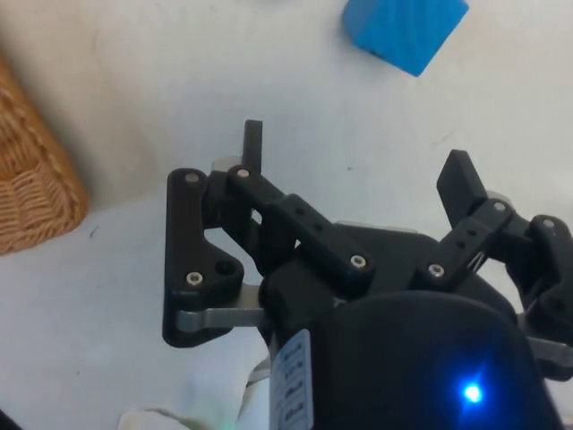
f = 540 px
Roughly how far is pixel x=461, y=86 from pixel x=390, y=60 in the actual scene?

roughly 9.5 cm

Give an estimate of the distance between pixel x=277, y=181 and pixel x=370, y=180.

Approximately 7.7 cm.

For this image, determine the depth of pixel x=277, y=181.

It's roughly 44.5 cm from the lens.

What distance separates pixel x=69, y=21 from pixel x=320, y=59?

approx 16.6 cm

So how far away from us is pixel x=370, y=180 in this picture?

44.8 cm.

Check whether the distance from the camera to pixel x=461, y=86 exceeds 50 cm. Write 1 for yes and 0 for no.

0

For this image, determine the depth of pixel x=69, y=21.

I'd say 35.5 cm.

